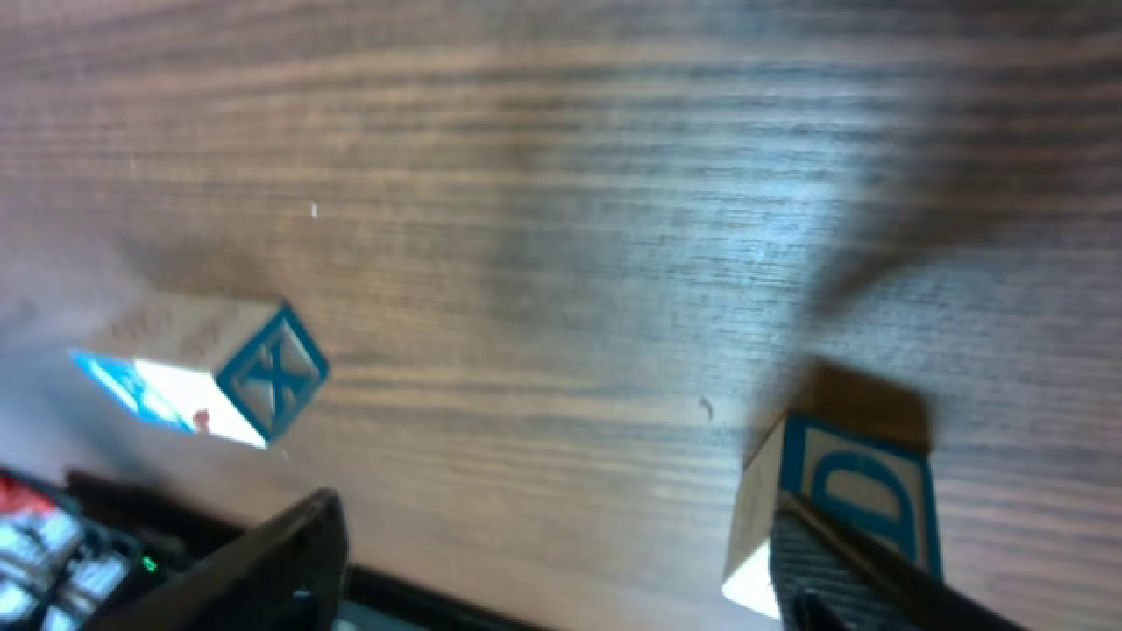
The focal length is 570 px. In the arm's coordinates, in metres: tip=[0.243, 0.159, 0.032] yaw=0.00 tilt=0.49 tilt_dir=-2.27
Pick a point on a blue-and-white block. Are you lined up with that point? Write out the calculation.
Blue-and-white block: pixel (207, 361)
Going straight down, the gripper lands at: (620, 343)
Offset right in the picture ≈ -0.101 m
Offset up in the picture ≈ -0.021 m
Picture right, in the arm's axes = (cos(yaw), sin(yaw)) = (cos(0.00), sin(0.00)) = (1.000, 0.000)
Picture up, in the arm's axes = (-sin(yaw), cos(yaw)) = (0.000, 1.000)
Move = offset right * picture right + offset up * picture up = -0.101 * (1.000, 0.000) + (-0.021) * (0.000, 1.000) = (-0.101, -0.021) m
Goal = tip + move = (0.243, 0.159) + (-0.101, -0.021) = (0.142, 0.138) m
Length of the move = sqrt((-0.101)^2 + (-0.021)^2) = 0.103 m
Lined up (within 0.02 m)? 0.103 >= 0.02, so no
